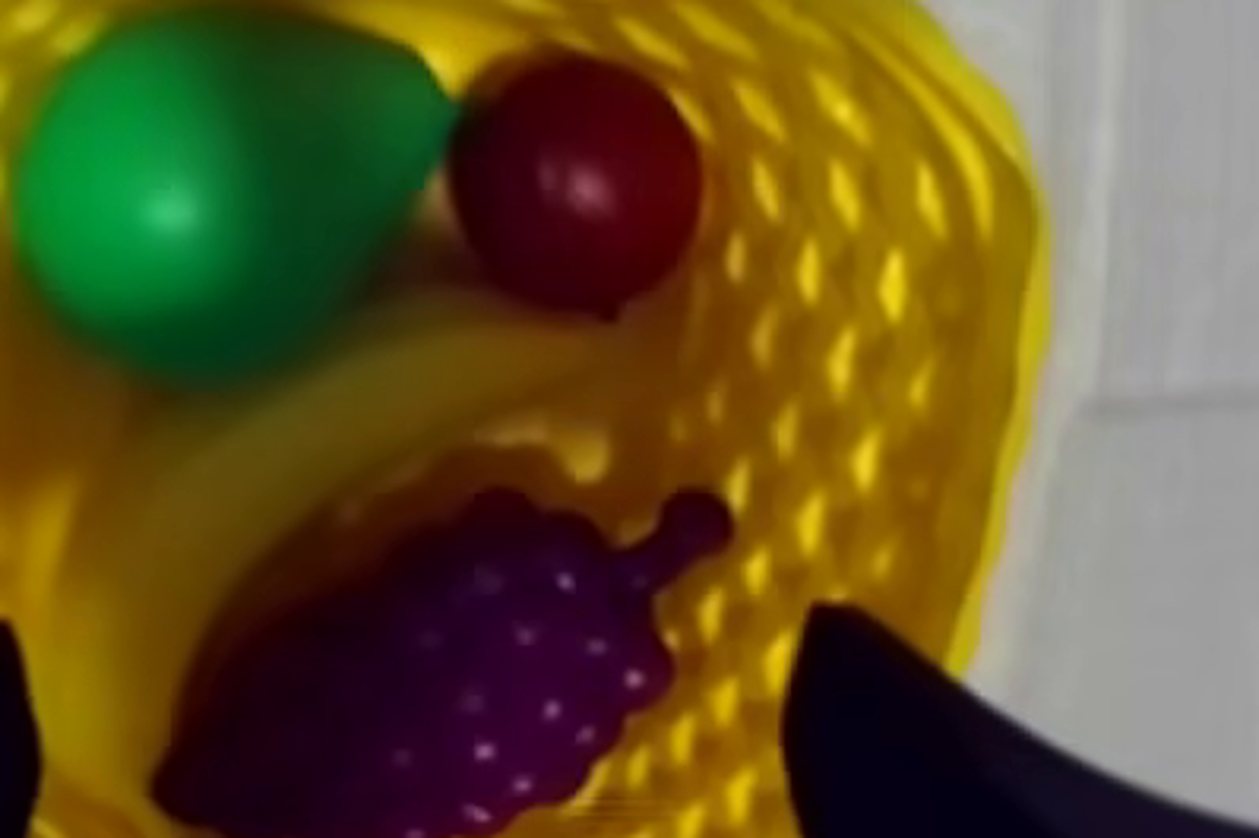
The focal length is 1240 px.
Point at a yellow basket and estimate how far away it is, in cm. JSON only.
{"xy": [941, 292], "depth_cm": 18.8}
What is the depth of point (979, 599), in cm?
18.0
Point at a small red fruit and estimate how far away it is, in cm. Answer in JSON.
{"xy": [574, 181], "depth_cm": 21.2}
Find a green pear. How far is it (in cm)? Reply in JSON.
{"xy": [204, 181], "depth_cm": 18.7}
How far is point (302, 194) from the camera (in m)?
0.194
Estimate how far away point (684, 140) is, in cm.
21.6
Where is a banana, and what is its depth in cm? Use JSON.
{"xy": [219, 498], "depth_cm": 22.6}
